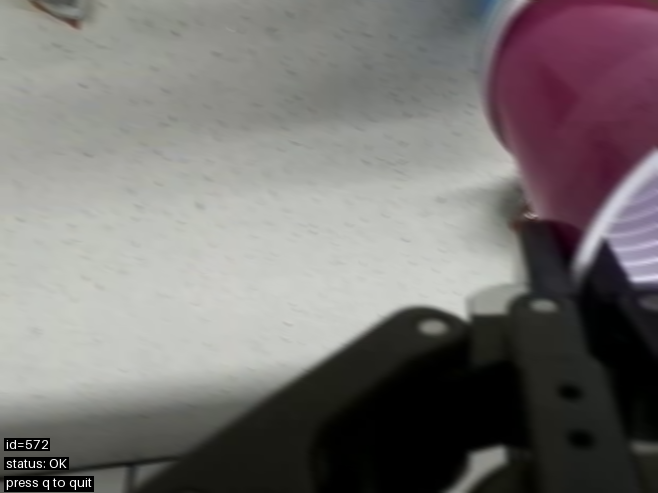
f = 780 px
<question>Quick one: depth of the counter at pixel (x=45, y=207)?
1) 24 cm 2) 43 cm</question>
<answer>2) 43 cm</answer>
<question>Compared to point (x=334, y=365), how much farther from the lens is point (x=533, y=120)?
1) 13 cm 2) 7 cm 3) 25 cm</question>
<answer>2) 7 cm</answer>
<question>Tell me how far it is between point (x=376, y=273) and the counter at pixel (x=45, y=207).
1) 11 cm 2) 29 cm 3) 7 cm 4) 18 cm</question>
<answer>4) 18 cm</answer>
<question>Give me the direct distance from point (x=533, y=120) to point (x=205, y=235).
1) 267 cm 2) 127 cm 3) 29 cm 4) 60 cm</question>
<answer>3) 29 cm</answer>
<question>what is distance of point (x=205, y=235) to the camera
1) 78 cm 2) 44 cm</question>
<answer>2) 44 cm</answer>
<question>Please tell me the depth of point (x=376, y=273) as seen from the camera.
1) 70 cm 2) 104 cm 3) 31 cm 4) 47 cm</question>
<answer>4) 47 cm</answer>
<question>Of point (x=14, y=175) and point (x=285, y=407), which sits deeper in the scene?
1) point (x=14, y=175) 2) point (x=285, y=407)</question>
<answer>1) point (x=14, y=175)</answer>
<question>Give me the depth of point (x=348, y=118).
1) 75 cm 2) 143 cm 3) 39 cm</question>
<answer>3) 39 cm</answer>
